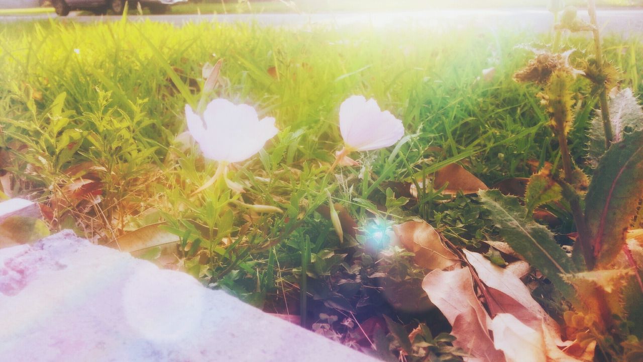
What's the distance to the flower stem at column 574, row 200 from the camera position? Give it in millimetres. 232 millimetres
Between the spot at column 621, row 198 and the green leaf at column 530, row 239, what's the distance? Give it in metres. 0.042 metres
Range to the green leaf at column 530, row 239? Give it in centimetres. 25.5 centimetres
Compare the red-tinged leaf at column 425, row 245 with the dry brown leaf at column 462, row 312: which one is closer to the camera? The dry brown leaf
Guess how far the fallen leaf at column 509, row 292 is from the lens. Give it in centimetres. 26.0 centimetres
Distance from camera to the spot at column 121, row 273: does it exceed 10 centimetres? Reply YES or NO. YES
